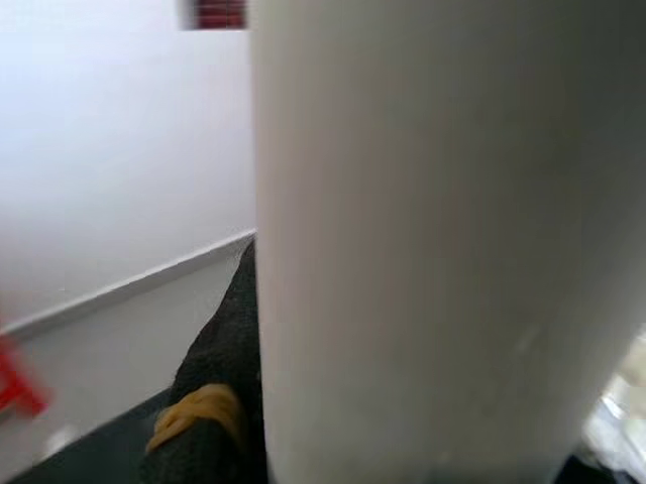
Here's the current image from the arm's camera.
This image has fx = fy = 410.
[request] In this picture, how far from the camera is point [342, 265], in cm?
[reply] 4.7 cm
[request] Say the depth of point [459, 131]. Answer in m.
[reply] 0.041 m
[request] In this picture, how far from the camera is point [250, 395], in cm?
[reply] 6.3 cm
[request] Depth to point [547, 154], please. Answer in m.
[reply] 0.041 m
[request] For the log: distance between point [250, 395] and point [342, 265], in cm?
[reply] 3.0 cm
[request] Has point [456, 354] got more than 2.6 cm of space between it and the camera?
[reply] yes
